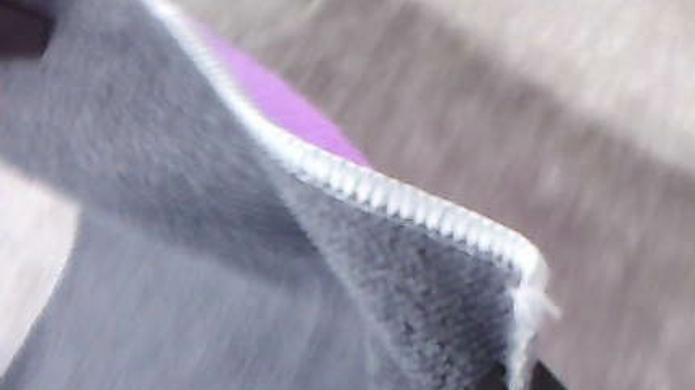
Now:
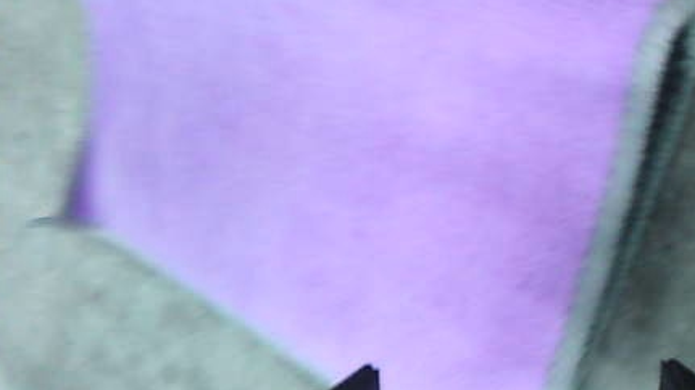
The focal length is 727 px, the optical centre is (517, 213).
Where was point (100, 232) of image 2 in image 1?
out of view
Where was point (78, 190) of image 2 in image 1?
out of view
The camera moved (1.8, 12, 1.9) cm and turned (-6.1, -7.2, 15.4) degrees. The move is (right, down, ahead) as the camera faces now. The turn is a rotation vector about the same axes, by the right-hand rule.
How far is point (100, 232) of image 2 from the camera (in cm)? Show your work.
In image 1: out of view, so can't triangulate
Depth ≈ 29.2 cm
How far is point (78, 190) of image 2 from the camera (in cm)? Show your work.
In image 1: out of view, so can't triangulate
Depth ≈ 27.8 cm
